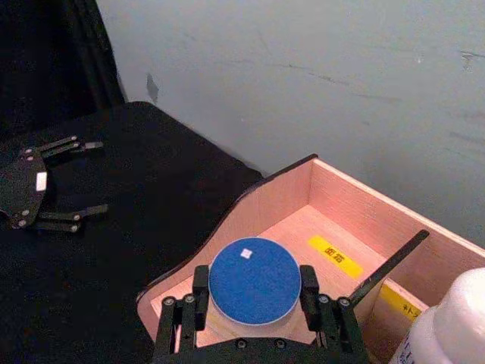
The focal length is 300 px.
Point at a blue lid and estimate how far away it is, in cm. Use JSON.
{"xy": [255, 281], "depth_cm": 15.1}
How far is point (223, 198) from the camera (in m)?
0.45
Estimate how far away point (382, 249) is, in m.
0.24
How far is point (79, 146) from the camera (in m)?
0.31
